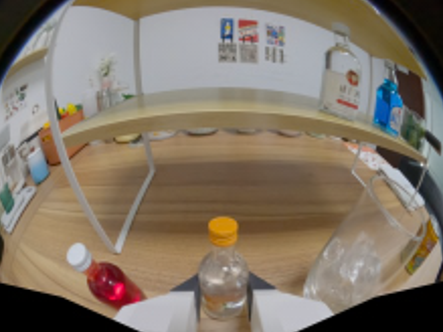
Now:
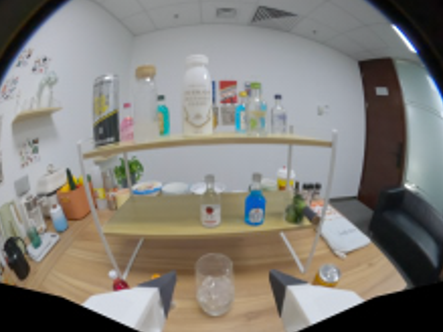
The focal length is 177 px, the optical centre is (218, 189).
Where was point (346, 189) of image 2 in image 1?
hidden
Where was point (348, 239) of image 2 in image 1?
[411, 195]
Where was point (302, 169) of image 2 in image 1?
hidden
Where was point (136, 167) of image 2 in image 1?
hidden
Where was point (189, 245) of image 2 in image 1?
[236, 181]
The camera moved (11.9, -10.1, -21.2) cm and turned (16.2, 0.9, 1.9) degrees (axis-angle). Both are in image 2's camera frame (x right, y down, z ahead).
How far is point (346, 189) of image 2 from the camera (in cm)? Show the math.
In image 1: hidden, so can't triangulate
Estimated depth: about 236.3 cm
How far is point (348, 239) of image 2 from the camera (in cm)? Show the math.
In image 1: (411, 195)
Lens distortion: too large to triangulate
Estimated depth: about 45.3 cm
